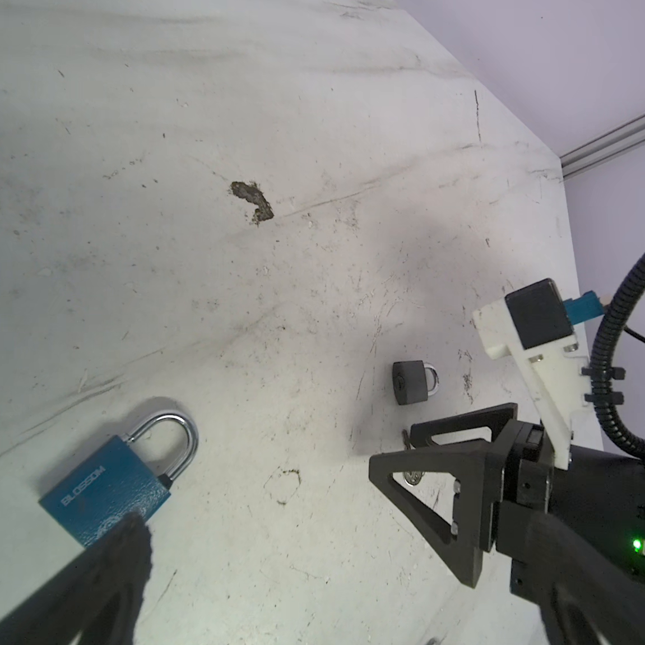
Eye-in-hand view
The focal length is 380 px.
Would the camera flash's light be weaker by the time it reached the blue padlock at 112,487 than at the black padlock at 407,372? no
From the camera's view, the blue padlock at 112,487 is not on which side of the black padlock at 407,372: right or left? right
Which direction in the camera image, right or left, would you advise sending the gripper so it ends up farther from the blue padlock at 112,487? right
Would the black padlock at 407,372 need a longer hook than the blue padlock at 112,487 to pull it in to the camera? yes
